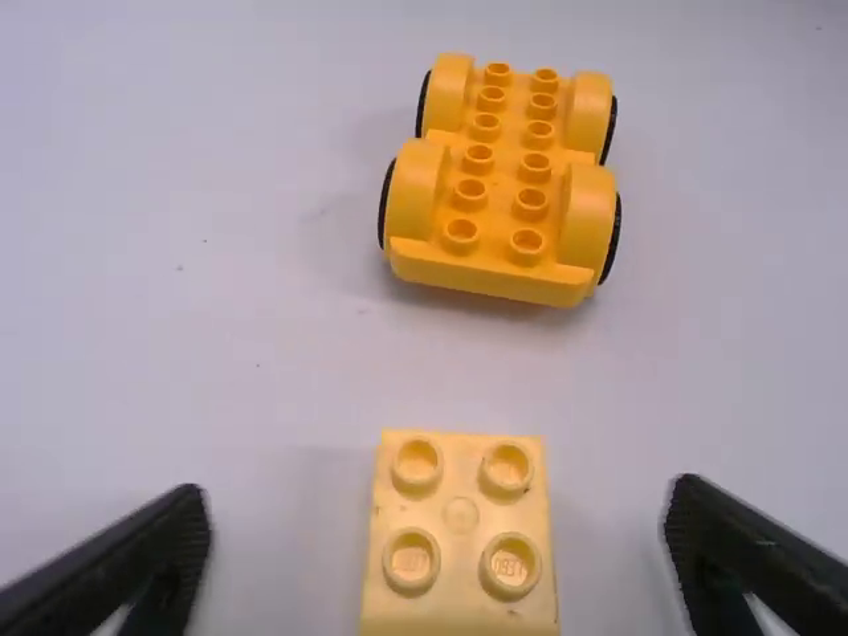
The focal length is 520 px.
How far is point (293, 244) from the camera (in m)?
0.155
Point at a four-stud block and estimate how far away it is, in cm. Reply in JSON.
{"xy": [459, 530], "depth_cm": 8.8}
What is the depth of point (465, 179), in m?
0.136
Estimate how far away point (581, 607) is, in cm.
10.2
